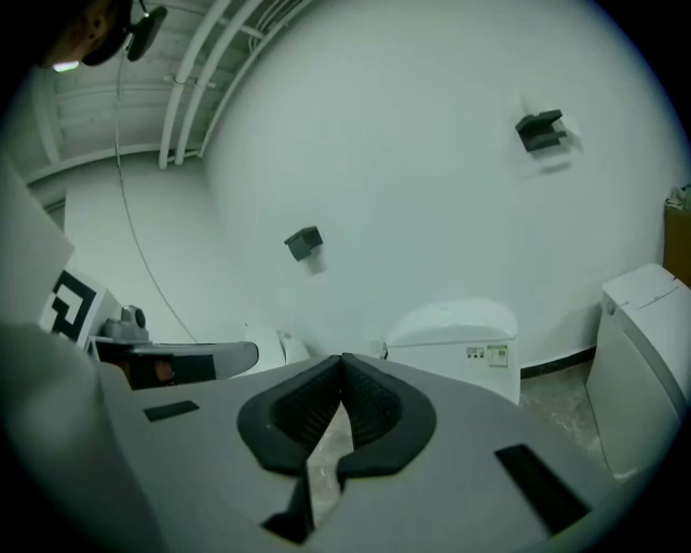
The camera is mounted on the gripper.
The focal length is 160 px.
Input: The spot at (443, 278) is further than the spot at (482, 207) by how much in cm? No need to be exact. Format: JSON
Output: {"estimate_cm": 16}
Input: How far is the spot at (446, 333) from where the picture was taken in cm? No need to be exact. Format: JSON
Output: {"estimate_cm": 38}
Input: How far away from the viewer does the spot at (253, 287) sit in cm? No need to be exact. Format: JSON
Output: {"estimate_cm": 137}
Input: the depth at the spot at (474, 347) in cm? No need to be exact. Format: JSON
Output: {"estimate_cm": 34}
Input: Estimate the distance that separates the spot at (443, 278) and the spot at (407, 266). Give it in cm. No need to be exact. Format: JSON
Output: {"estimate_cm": 16}
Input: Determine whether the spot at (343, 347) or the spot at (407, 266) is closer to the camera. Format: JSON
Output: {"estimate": "spot at (407, 266)"}
